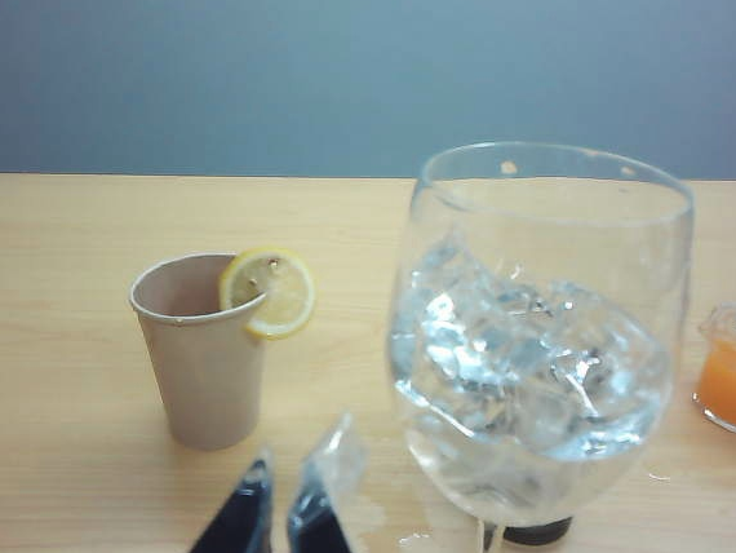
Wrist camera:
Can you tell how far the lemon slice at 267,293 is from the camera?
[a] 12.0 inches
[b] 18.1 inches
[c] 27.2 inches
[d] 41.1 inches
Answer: a
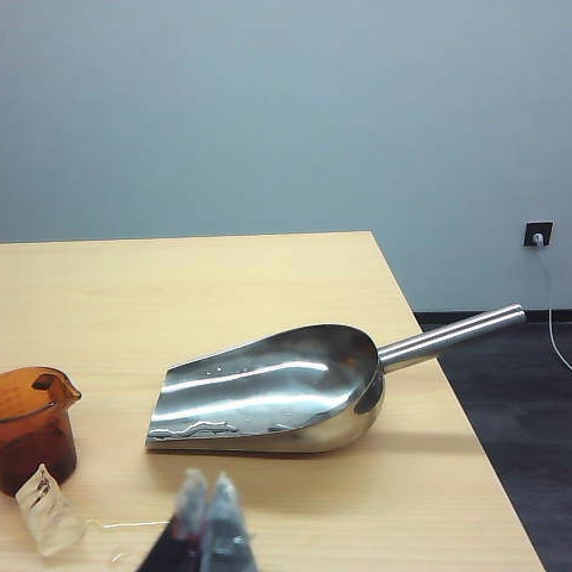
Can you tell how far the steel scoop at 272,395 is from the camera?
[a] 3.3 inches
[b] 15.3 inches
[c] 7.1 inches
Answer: b
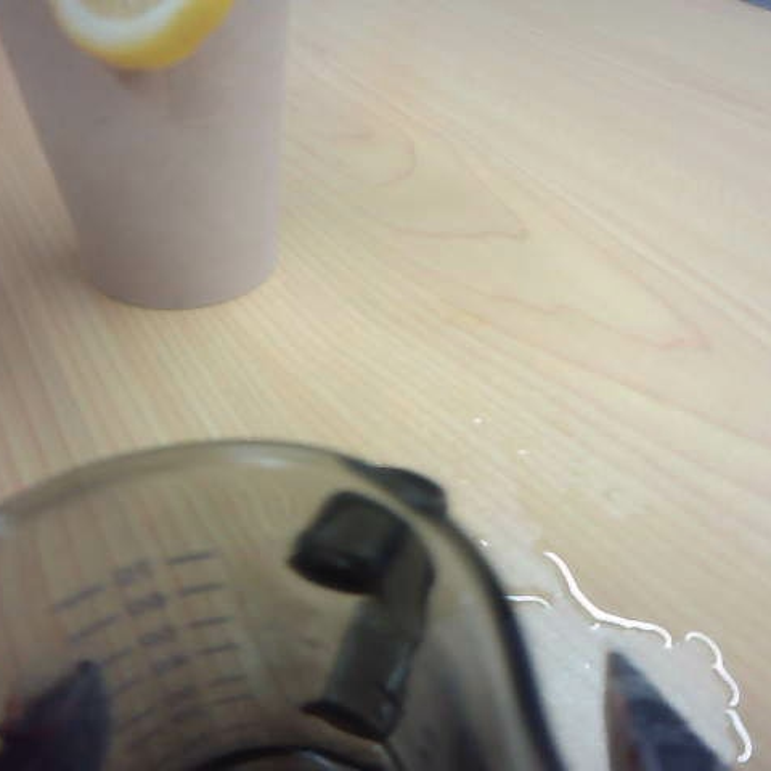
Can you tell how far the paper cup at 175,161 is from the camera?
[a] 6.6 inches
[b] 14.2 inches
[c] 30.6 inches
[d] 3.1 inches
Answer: a
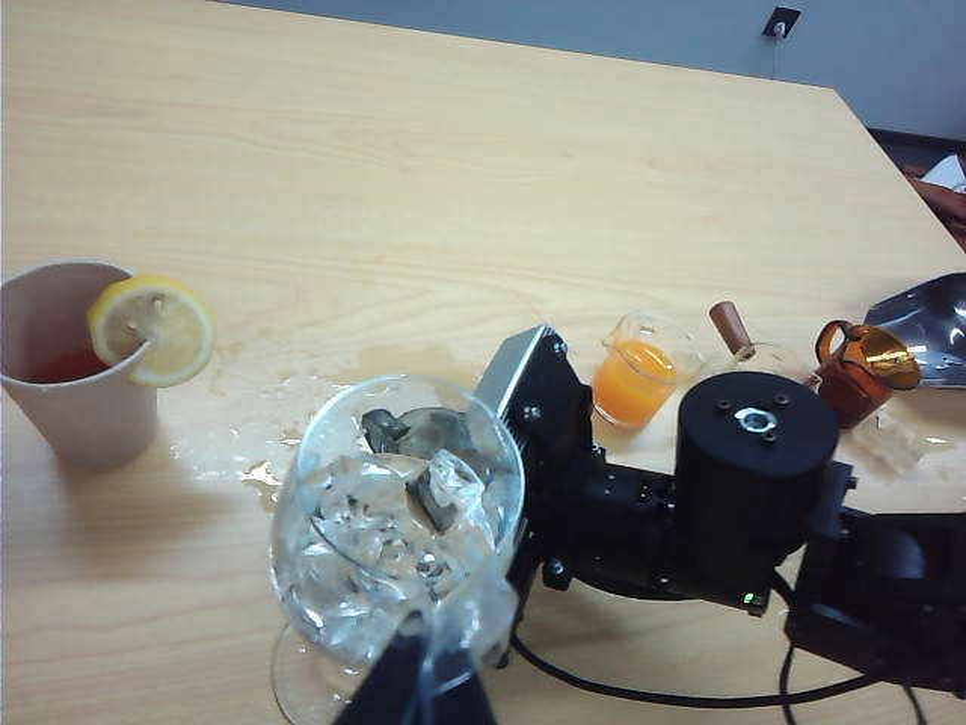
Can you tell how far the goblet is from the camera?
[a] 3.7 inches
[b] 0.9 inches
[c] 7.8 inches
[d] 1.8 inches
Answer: c
